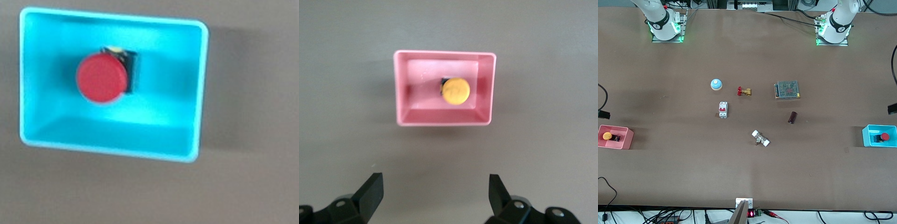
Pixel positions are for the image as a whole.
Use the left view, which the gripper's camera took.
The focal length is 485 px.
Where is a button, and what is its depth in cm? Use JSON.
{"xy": [101, 77], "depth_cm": 36.1}
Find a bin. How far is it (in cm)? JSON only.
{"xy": [111, 143], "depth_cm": 39.6}
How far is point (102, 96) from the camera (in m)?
0.365
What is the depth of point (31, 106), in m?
0.394
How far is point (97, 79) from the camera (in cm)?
36.1
